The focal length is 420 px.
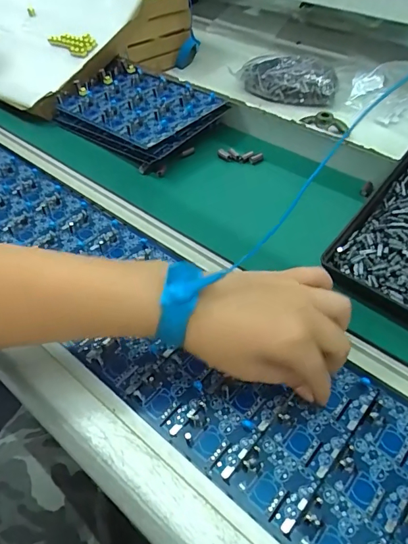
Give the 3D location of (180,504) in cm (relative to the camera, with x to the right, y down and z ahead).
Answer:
(-1.5, 15.0, 27.2)

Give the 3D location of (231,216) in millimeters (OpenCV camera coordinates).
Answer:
(34, -67, 506)

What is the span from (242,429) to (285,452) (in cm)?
3.4

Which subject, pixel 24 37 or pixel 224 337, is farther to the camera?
pixel 24 37

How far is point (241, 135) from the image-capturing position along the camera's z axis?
1.777ft

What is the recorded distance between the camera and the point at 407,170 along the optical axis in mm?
412

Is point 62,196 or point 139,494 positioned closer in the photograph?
point 139,494

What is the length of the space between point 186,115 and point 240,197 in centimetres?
12.0

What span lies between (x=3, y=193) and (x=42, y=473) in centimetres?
31.9

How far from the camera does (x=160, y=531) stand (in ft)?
0.86

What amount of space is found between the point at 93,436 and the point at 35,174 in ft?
1.18

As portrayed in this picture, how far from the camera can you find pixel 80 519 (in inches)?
16.50

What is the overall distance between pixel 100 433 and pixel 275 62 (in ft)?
2.46

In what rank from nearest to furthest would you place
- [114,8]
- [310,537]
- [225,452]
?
[310,537]
[225,452]
[114,8]

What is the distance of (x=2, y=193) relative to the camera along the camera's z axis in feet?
1.67

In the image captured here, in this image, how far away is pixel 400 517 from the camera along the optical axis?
27.2 centimetres

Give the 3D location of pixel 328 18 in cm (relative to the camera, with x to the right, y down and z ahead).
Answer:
(32.6, -66.3, 110.3)

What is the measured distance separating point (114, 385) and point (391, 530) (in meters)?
0.22

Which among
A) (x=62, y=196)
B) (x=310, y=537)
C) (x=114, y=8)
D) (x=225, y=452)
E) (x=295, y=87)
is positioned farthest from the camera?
(x=295, y=87)

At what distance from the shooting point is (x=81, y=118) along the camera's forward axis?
548 mm

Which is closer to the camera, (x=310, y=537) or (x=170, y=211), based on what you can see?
(x=310, y=537)

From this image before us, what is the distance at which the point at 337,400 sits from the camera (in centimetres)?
32.7

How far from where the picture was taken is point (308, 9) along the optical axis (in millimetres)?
1125
